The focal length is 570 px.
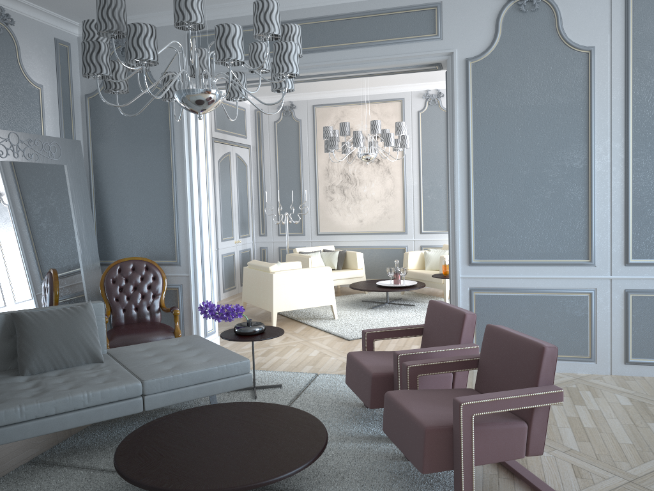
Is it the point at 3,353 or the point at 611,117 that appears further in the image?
the point at 611,117

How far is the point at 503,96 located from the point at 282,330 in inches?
85.7

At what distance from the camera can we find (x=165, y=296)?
15.4 ft

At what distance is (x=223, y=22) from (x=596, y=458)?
381 cm

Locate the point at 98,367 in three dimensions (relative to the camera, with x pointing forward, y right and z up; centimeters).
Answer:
(306, -123, -71)

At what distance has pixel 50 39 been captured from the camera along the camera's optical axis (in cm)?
444

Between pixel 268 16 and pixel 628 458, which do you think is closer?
pixel 268 16

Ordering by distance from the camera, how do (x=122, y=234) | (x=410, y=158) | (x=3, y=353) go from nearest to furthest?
(x=3, y=353) < (x=122, y=234) < (x=410, y=158)

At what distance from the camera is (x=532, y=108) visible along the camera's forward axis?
383 cm

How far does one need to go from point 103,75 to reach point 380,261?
19.1 ft

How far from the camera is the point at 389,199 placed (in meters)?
7.79

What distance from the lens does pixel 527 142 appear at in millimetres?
3857

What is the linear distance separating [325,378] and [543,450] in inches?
72.7

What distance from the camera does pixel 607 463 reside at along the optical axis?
102 inches

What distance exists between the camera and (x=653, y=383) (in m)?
3.62

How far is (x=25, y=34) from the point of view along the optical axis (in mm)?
4192

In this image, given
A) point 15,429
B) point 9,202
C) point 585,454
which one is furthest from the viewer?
point 9,202

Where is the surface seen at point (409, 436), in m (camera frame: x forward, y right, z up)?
(2.28, 0.33, -0.81)

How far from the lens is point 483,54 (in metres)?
3.88

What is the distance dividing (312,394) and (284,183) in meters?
4.95

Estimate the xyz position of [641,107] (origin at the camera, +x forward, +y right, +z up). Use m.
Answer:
(3.66, 2.03, 0.83)

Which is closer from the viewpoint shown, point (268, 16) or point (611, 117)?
point (268, 16)

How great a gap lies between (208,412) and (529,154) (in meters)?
2.66
